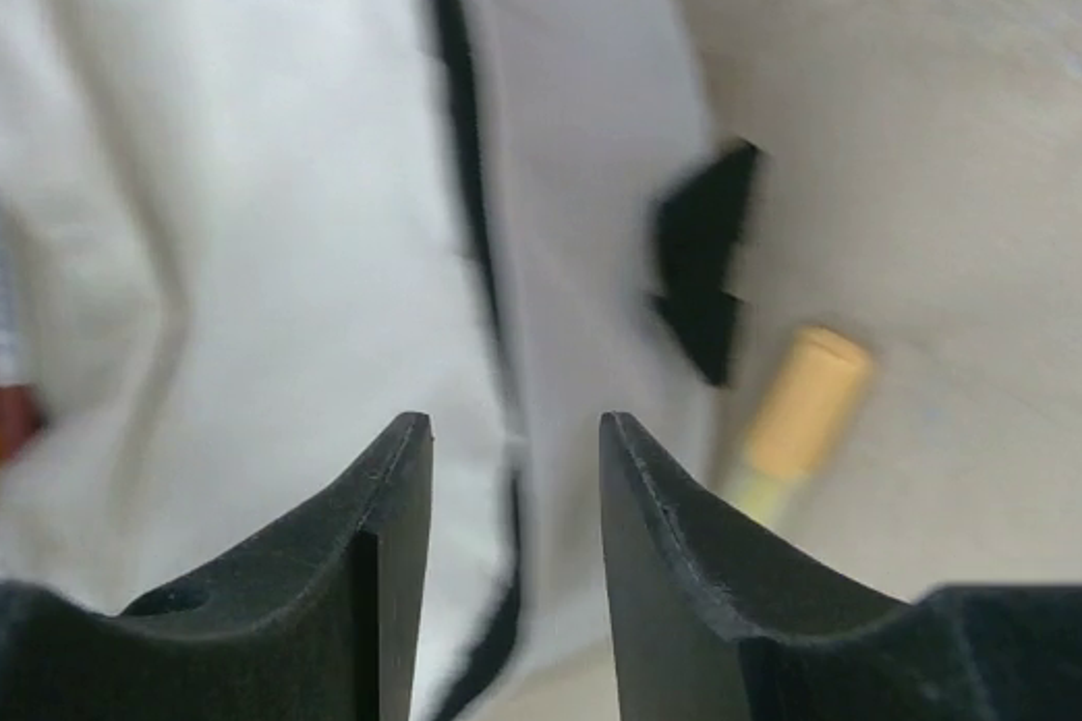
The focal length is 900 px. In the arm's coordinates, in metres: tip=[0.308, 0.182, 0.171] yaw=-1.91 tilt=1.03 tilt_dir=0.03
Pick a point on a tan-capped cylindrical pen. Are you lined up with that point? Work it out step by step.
Tan-capped cylindrical pen: pixel (801, 407)
Spot straight below the gripper: (769, 402)
Error right in the picture ≈ 0.010 m
Error up in the picture ≈ -0.002 m
Picture right, in the arm's axes = (cos(yaw), sin(yaw)) = (cos(-1.91), sin(-1.91)) = (-0.333, -0.943)
Picture up, in the arm's axes = (-sin(yaw), cos(yaw)) = (0.943, -0.333)
Move = error right × picture right + error up × picture up = 0.010 × (-0.333, -0.943) + (-0.002) × (0.943, -0.333) = (-0.005, -0.009) m
New position = tip + move = (0.308, 0.182) + (-0.005, -0.009) = (0.303, 0.173) m
Distance to move = √((-0.005)² + (-0.009)²) = 0.010 m
Lined up (within 0.02 m)? 0.010 < 0.02, so yes
